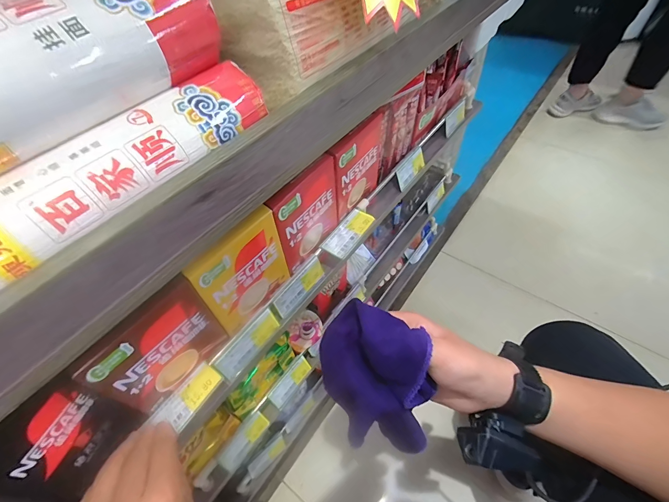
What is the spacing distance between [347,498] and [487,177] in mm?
1249

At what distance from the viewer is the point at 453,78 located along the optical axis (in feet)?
1.981

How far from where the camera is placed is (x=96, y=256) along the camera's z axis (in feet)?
0.596

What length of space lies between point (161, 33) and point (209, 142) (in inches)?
2.63

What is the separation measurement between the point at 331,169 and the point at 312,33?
141 millimetres

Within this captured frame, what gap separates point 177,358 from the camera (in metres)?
0.307

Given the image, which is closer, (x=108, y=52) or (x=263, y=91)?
(x=108, y=52)

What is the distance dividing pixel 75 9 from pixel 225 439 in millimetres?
501

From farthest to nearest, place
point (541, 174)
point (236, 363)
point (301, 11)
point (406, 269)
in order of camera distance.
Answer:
1. point (541, 174)
2. point (406, 269)
3. point (236, 363)
4. point (301, 11)

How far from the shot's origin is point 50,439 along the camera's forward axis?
0.249m

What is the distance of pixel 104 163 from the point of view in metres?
0.190

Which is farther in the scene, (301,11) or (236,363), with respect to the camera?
(236,363)

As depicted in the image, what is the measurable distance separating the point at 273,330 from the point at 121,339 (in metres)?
0.180

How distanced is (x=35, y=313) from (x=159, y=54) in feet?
0.545

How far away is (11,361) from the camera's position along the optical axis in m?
0.171

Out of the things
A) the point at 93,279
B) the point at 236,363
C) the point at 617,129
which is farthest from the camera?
the point at 617,129

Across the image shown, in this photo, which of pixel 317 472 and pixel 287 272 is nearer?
pixel 287 272

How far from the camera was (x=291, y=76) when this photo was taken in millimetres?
263

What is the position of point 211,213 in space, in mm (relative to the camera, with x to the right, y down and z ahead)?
(-88, -27, 235)

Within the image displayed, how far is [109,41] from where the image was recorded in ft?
0.606

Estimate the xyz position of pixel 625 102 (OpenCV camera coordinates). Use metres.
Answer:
(1.390, -0.708, 1.561)

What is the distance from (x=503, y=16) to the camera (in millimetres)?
806

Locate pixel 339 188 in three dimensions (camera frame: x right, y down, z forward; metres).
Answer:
(0.006, -0.078, 0.406)
